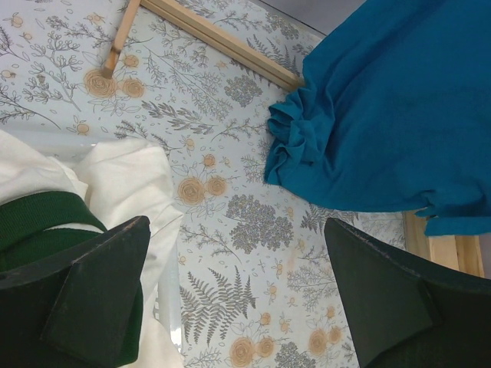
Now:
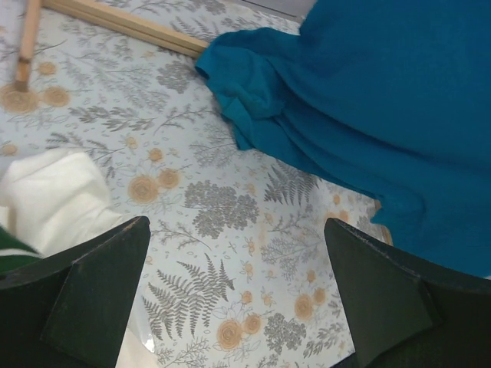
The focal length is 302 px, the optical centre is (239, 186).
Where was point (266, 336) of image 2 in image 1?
[276, 363]
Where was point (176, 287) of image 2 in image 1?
[202, 293]
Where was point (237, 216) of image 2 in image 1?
[272, 236]
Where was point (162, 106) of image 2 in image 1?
[224, 115]
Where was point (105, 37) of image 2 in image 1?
[186, 41]
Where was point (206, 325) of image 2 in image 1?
[222, 337]
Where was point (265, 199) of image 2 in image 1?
[301, 226]
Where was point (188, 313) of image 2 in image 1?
[208, 321]
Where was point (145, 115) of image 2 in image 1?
[207, 121]
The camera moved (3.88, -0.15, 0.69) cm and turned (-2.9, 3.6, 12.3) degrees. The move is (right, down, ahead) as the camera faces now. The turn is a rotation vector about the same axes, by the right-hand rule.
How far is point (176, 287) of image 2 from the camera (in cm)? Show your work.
In image 1: (202, 293)
Lens distortion: small
Without the rotation = (202, 293) rotated by (2.9, -3.6, -12.3) degrees = (205, 284)
Disparity in x = 205 - 176 = 29 px
Pixels from centre = 205 - 239 = -34 px
Depth = (focal length * move right - pixels from centre * move ahead) / disparity = (302 * 3.88 - (-34) * 0.69) / 29 = (1171.76 - (-23.46)) / 29 = 1195.22 / 29 = 41.2 cm
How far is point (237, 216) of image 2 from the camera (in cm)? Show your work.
In image 1: (272, 236)
Lens distortion: small
Without the rotation = (272, 236) rotated by (2.9, -3.6, -12.3) degrees = (261, 214)
Disparity in x = 261 - 237 = 24 px
Pixels from centre = 261 - 239 = 22 px
Depth = (focal length * move right - pixels from centre * move ahead) / disparity = (302 * 3.88 - 22 * 0.69) / 24 = (1171.76 - 15.18) / 24 = 1156.58 / 24 = 48.2 cm
